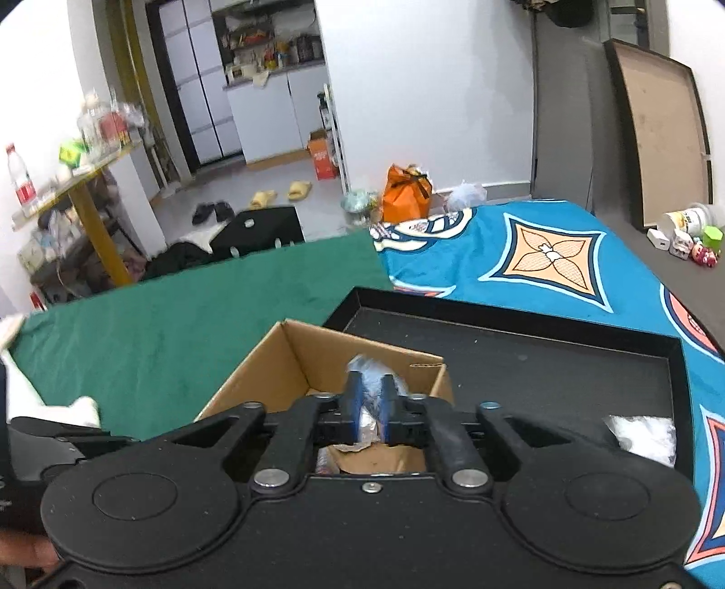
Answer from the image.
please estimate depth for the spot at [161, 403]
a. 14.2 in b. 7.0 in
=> a.
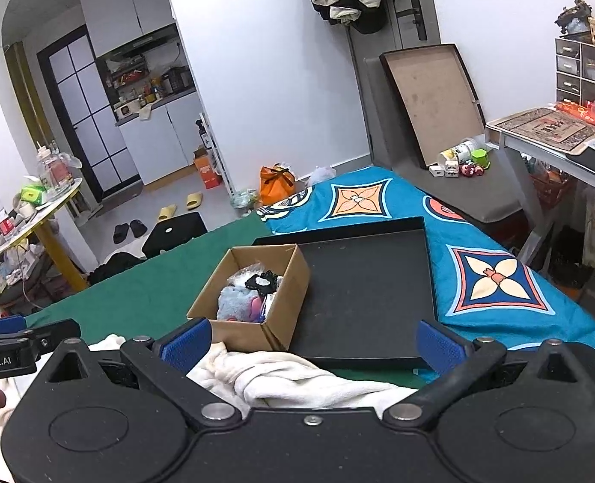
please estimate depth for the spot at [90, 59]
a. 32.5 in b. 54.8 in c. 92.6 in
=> c.
